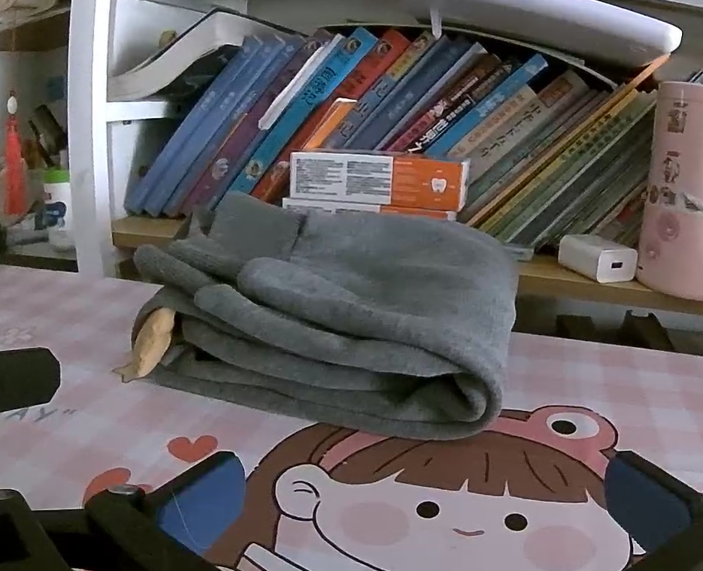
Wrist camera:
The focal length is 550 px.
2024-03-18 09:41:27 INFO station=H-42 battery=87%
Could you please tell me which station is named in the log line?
The station named in the log line is H-42.

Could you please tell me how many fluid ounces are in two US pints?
32 US fluid ounces.

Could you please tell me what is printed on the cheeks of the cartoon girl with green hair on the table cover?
Pink blush, but her hair is brown.

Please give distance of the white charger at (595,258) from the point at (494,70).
about 17.7 centimetres

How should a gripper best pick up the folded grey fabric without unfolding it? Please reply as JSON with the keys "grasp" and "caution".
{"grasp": "Pinch all the layers together at the folded edge", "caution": "Lift slowly and keep it level so the layers stay together"}

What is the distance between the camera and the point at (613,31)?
about 31.9 centimetres

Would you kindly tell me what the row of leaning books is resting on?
A wooden shelf.

